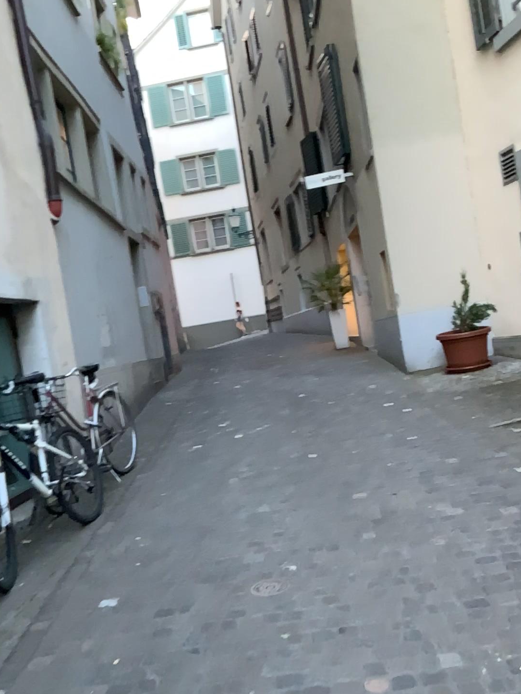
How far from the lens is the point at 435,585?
3.24 m

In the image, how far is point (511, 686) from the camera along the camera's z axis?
2432 mm

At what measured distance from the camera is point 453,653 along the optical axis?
2673 millimetres

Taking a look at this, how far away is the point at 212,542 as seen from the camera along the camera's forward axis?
4.21m

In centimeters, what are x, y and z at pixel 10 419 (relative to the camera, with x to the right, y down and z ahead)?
(-140, 41, 428)

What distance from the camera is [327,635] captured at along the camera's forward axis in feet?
9.61

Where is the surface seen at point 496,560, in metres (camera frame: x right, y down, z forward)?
(1.05, 0.95, 3.40)

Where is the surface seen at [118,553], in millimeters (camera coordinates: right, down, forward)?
(-790, 1149, 4250)

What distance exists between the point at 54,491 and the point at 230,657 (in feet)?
7.39

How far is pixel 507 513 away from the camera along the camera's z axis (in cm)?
397

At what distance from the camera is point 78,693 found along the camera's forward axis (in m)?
2.76

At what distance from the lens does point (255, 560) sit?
384 centimetres

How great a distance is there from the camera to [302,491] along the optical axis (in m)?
4.92
